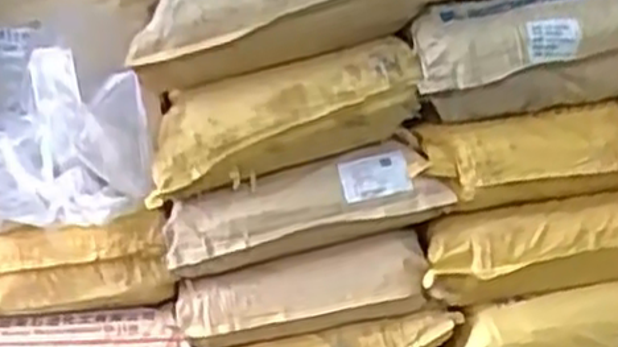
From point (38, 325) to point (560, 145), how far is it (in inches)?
32.53

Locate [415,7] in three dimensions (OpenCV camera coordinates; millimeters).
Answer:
(155, -241, 1282)

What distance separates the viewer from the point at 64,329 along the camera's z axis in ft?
4.428

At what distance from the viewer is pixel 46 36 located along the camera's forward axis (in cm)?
142.4

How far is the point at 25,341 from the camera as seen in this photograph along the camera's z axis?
1343 mm

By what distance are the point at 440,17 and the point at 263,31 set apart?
264 millimetres

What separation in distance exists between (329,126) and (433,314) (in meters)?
0.342

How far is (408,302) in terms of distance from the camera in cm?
134.1

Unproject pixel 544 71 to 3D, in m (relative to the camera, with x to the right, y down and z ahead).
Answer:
(0.338, -0.146, 1.246)

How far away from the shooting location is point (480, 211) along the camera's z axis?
1314mm

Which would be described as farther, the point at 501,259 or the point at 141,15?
the point at 141,15

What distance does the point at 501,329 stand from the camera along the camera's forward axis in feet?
4.346

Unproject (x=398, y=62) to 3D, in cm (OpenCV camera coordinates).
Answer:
(12.7, -15.7, 124.9)

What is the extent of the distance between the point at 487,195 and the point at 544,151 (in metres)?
0.107

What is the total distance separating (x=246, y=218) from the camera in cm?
127.6

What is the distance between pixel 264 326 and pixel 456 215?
0.339 metres

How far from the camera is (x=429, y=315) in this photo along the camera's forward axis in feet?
4.418

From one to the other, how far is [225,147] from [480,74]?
0.372 meters

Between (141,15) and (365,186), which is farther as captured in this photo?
(141,15)

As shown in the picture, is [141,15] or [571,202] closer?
[571,202]

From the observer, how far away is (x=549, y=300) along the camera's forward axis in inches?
52.49
